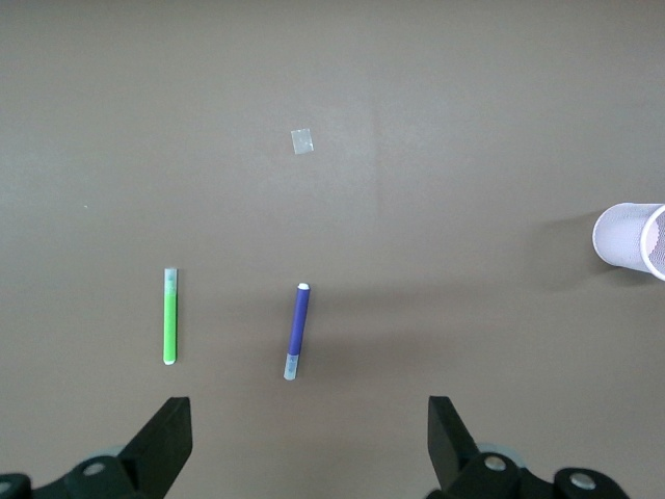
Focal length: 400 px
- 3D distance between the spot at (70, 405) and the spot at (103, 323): 133 millimetres
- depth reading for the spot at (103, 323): 549 millimetres
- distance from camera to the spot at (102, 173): 524 millimetres
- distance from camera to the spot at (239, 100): 506 millimetres
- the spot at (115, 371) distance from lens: 556 millimetres
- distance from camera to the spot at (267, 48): 497 millimetres
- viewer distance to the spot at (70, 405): 565 millimetres
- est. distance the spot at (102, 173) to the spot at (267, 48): 268 millimetres
